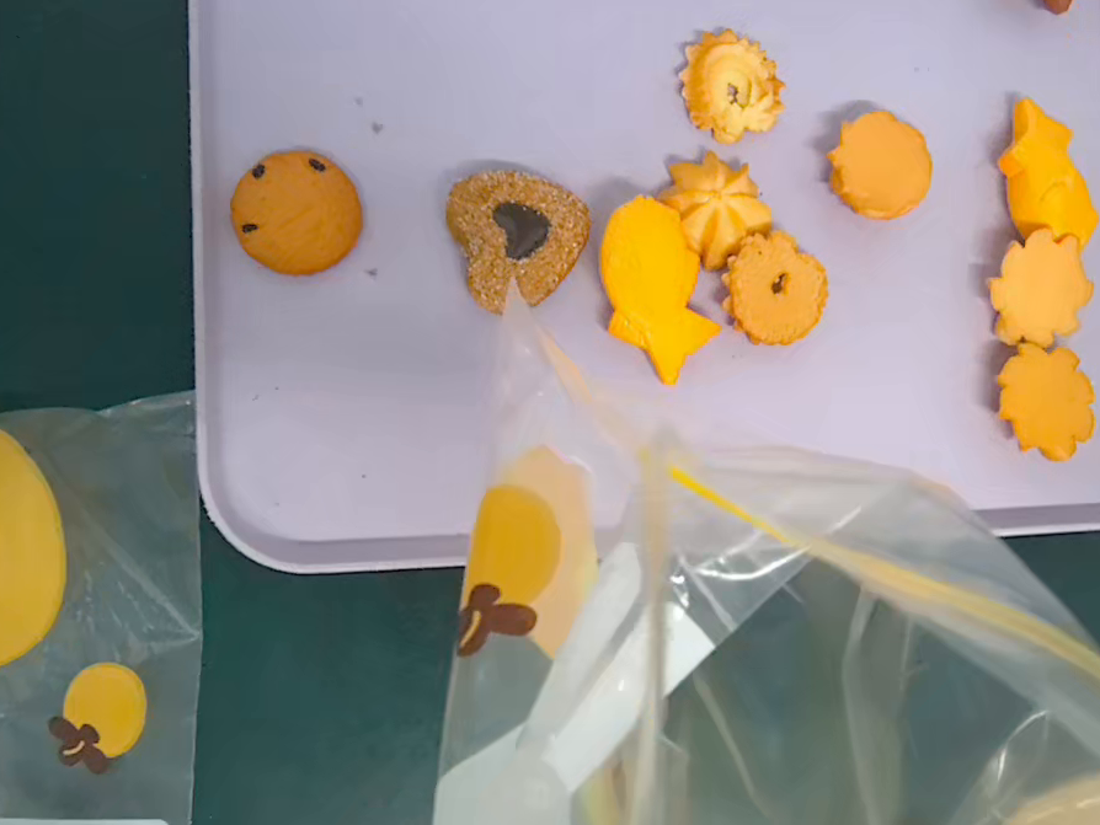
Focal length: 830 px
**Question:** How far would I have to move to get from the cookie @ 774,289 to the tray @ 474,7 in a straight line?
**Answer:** 14.9 centimeters

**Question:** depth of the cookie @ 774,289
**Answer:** 32.0 centimeters

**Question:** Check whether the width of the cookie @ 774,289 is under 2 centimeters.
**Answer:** Nope

